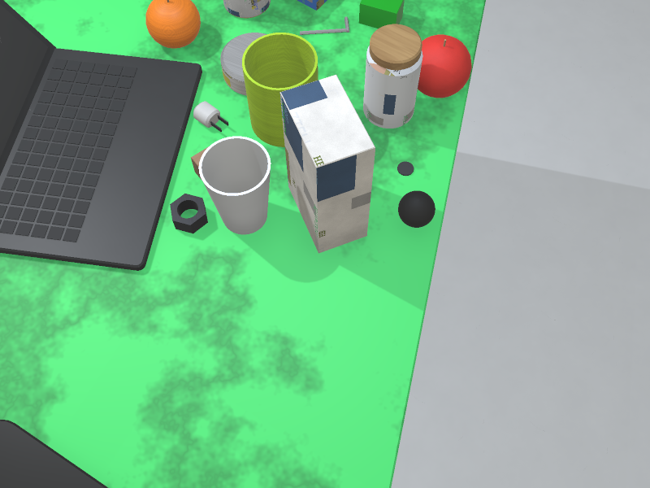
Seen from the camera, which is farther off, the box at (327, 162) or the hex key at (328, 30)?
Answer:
The hex key.
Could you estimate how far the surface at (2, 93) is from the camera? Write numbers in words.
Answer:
Eighty-eight centimetres.
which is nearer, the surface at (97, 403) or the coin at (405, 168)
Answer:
The surface at (97, 403).
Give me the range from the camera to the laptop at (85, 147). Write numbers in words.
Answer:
Eighty-eight centimetres.
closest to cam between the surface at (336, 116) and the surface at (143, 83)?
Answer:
The surface at (336, 116).
